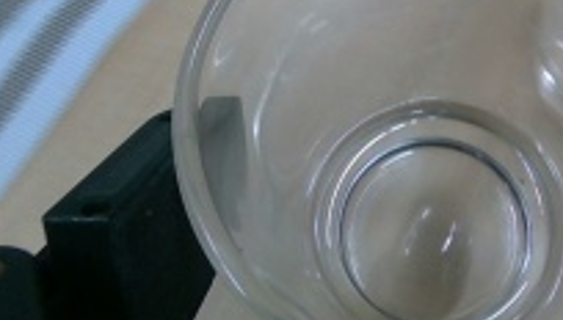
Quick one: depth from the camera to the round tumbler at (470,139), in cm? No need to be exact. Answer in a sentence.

The distance from the camera to the round tumbler at (470,139) is 16 cm.

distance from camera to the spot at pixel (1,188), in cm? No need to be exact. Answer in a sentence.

From where the picture was taken, the spot at pixel (1,188) is about 21 cm away.

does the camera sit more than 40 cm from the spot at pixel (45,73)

No

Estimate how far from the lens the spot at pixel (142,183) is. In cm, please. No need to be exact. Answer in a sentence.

From the viewpoint of this photo, the spot at pixel (142,183) is 8 cm away.

